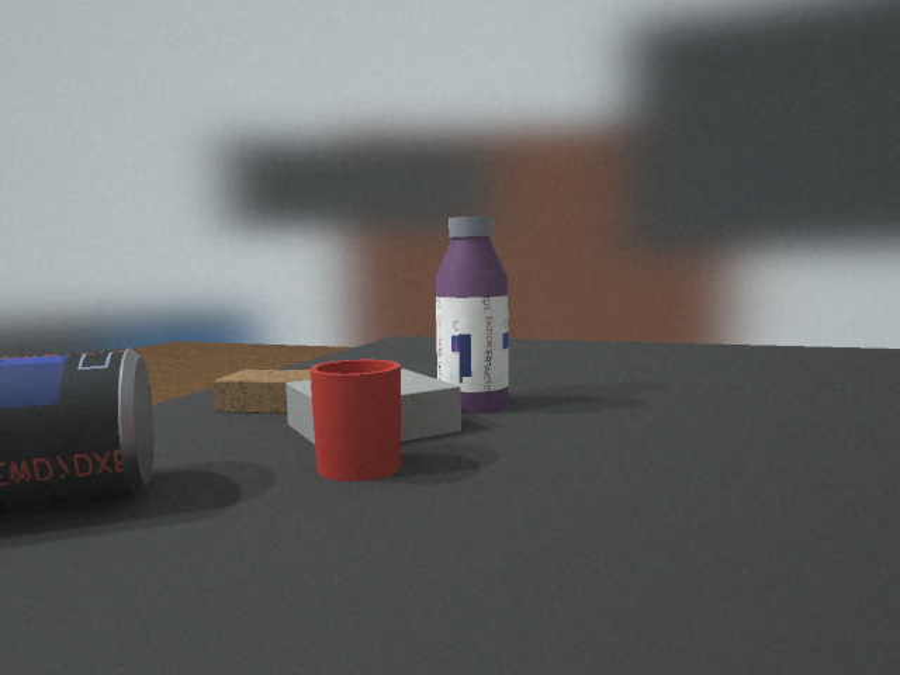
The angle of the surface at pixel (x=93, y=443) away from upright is 0 deg.
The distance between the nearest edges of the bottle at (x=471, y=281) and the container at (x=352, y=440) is 0.10 metres.
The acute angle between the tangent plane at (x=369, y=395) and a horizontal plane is 89 deg.
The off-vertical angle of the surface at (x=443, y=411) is 0 deg.
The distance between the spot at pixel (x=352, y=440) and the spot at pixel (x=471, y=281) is 0.16 metres.
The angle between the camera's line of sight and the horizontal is 7 deg.
